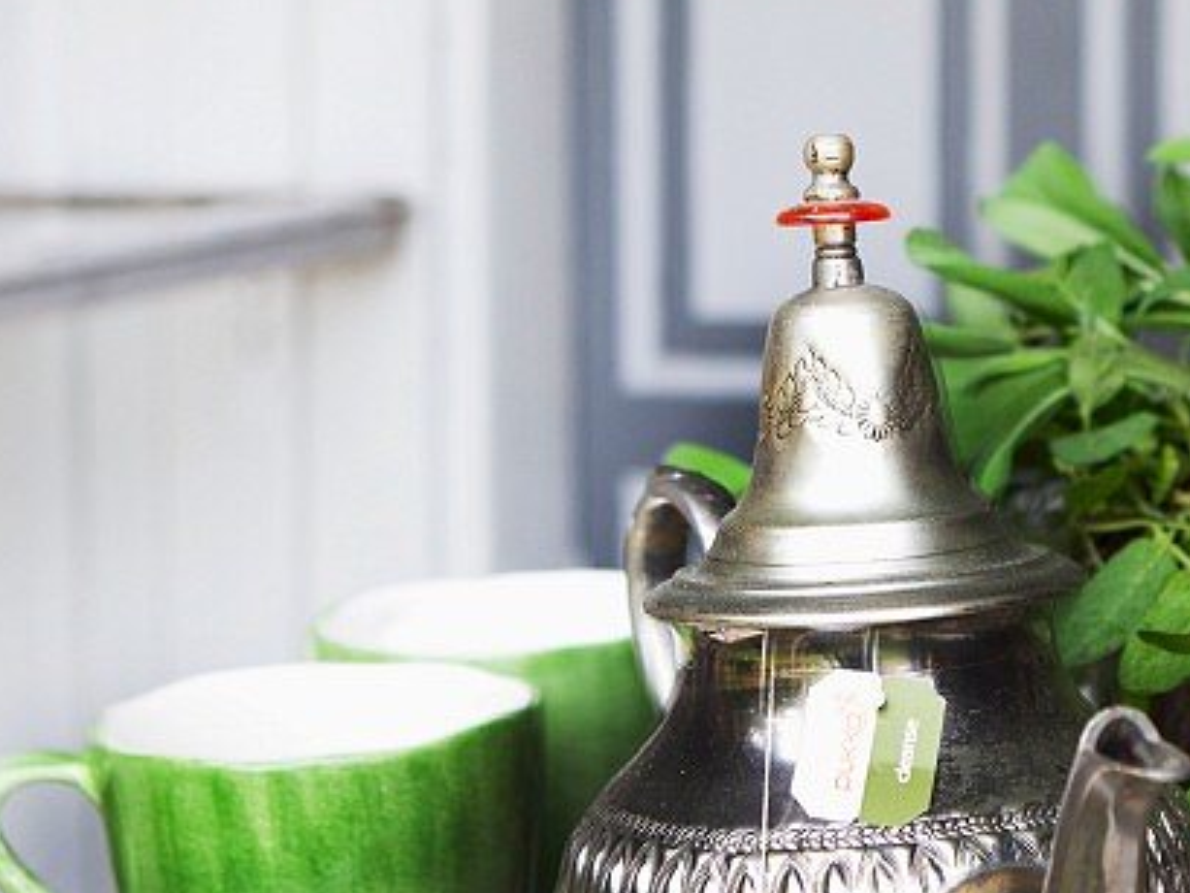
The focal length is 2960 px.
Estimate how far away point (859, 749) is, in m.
0.77
